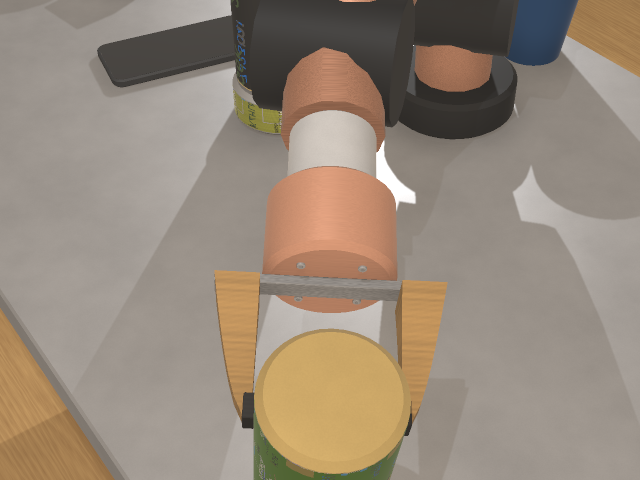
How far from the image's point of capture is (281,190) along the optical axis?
0.570 meters

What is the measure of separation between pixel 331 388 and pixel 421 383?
76 mm

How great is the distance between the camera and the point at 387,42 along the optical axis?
616 millimetres

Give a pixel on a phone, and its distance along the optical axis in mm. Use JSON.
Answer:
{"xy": [168, 52], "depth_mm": 937}

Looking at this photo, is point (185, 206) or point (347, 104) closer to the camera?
point (347, 104)

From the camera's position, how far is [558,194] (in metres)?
0.790

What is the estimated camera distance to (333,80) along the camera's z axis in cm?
60.9

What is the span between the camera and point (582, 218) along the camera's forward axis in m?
0.769

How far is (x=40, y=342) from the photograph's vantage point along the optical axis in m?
0.680

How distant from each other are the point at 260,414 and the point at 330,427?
3.3 cm

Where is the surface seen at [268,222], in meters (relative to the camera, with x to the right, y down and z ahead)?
(-0.029, -0.010, 0.572)

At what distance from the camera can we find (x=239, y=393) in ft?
1.702

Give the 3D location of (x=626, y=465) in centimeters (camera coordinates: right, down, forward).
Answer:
(18.4, 13.6, 60.2)

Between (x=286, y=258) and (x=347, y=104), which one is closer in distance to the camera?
(x=286, y=258)

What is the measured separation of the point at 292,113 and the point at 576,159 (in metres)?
0.313

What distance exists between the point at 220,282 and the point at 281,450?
12.1 centimetres

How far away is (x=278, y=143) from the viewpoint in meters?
0.844

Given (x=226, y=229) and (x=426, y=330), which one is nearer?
(x=426, y=330)
